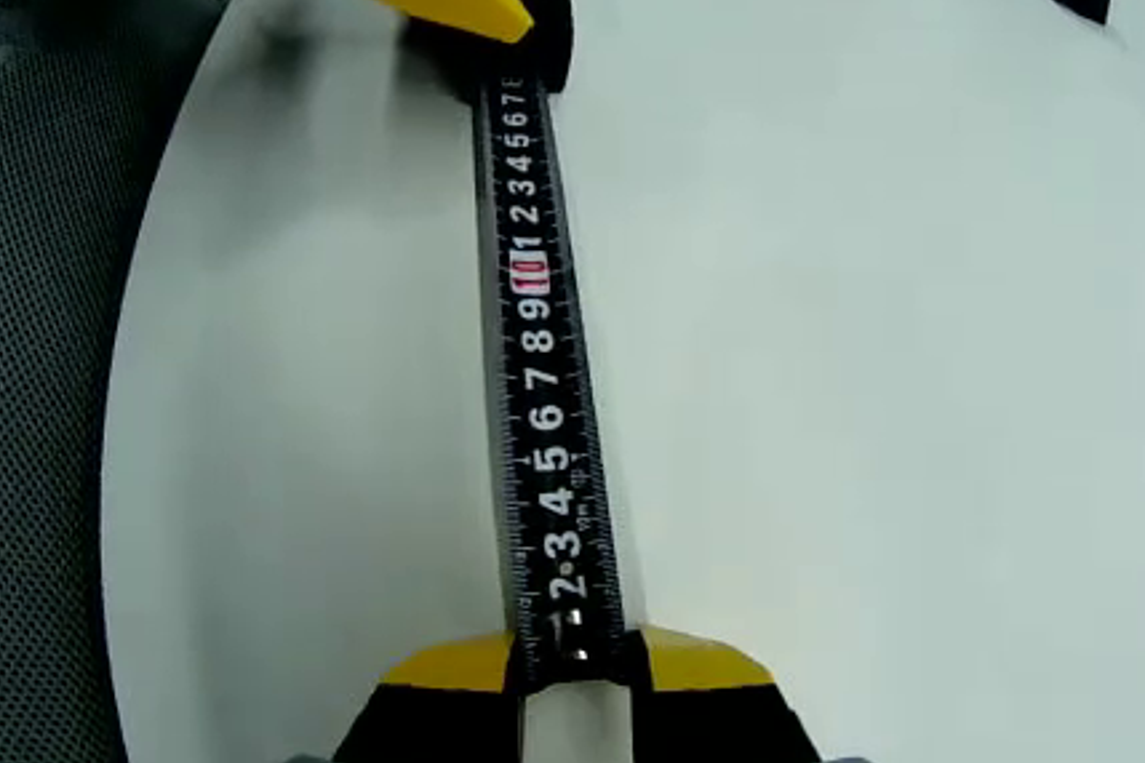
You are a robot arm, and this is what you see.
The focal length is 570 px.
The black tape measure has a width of 2.2cm.
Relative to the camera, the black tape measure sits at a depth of 12.5cm.
